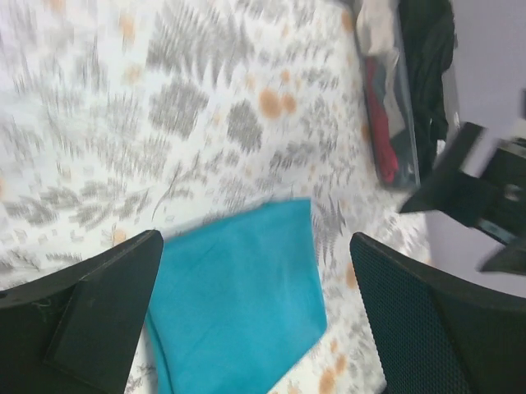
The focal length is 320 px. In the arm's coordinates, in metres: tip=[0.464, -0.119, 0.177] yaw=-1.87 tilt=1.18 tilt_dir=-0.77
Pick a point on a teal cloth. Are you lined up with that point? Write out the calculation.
Teal cloth: pixel (236, 311)
Where the gripper would land, going straight down: (104, 234)
Offset right in the picture ≈ 0.127 m
Offset up in the picture ≈ -0.079 m
Picture right, in the arm's axes = (cos(yaw), sin(yaw)) = (cos(-1.87), sin(-1.87)) = (-0.295, -0.956)
Picture up, in the arm's axes = (-sin(yaw), cos(yaw)) = (0.956, -0.295)
Move = offset right × picture right + offset up × picture up = 0.127 × (-0.295, -0.956) + (-0.079) × (0.956, -0.295) = (-0.113, -0.098) m
Goal = tip + move = (0.464, -0.119) + (-0.113, -0.098) = (0.351, -0.217) m
Distance to move = √((-0.113)² + (-0.098)²) = 0.150 m
Lined up (within 0.02 m)? 0.150 ≥ 0.02, so no
